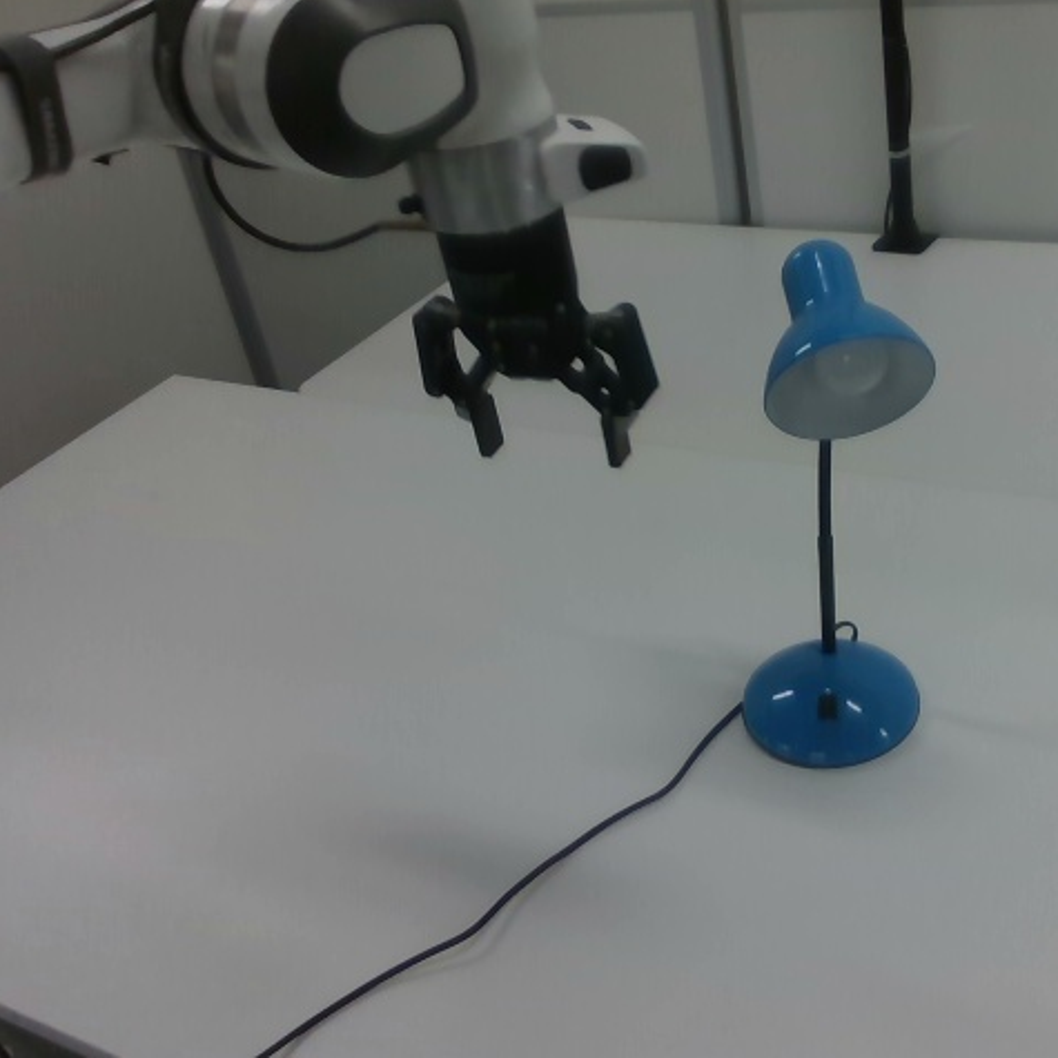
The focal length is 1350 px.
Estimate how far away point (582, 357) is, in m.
0.83
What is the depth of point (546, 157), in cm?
73.2
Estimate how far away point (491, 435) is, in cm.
87.5
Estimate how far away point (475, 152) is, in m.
0.71
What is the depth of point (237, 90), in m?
0.63
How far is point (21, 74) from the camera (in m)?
0.63
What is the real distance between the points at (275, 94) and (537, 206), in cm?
16.2
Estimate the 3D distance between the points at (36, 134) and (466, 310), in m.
0.24
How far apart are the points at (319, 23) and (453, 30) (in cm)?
6.7
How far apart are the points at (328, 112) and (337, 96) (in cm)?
0.8
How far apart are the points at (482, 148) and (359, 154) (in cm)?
8.4
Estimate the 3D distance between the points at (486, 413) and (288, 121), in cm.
27.3
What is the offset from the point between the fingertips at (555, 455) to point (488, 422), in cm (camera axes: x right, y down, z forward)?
-4.3, -2.2, 0.2
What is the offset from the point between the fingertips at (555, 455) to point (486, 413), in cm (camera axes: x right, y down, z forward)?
-4.4, -2.7, -0.2
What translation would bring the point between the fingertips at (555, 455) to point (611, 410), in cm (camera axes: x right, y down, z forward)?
4.0, -2.4, -5.2
